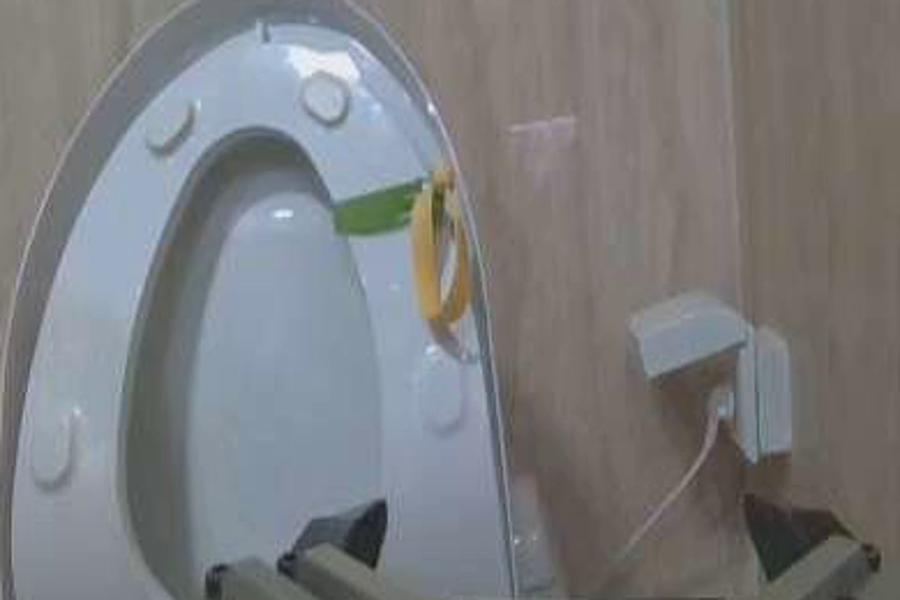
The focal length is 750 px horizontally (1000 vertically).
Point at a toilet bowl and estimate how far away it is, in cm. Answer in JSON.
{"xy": [227, 368], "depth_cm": 63.5}
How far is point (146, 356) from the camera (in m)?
0.597
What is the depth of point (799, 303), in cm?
75.5
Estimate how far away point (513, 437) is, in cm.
93.2
